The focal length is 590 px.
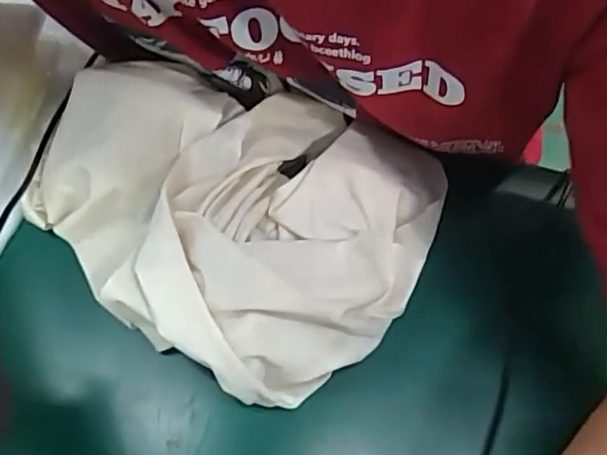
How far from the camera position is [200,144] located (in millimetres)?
336

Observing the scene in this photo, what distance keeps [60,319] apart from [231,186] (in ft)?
0.50

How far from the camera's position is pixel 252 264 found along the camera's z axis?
296 millimetres

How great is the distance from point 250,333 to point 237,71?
0.488 feet

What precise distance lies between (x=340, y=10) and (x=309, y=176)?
10.2cm

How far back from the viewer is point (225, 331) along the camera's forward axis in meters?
0.29

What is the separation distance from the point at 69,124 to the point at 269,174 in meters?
0.12

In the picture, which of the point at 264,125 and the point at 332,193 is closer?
the point at 332,193

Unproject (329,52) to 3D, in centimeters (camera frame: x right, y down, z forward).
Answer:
(1.2, -7.9, 26.7)

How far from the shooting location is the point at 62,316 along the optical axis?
37.4 centimetres

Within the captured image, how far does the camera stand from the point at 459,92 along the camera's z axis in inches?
10.62

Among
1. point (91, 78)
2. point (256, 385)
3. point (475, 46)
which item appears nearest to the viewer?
point (475, 46)

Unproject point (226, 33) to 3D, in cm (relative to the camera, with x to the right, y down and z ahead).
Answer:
(-3.7, -9.4, 28.8)

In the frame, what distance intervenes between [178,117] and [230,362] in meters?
0.14

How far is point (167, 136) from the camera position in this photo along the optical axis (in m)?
0.34

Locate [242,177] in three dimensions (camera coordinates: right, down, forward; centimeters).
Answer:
(-3.3, -2.7, 32.2)

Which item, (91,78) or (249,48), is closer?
(249,48)

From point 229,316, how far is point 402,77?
140mm

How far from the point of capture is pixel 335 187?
322 mm

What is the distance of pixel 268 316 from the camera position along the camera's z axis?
287 mm

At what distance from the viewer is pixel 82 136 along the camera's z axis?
33.2cm

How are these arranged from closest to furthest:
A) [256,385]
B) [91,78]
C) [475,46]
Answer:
[475,46]
[256,385]
[91,78]
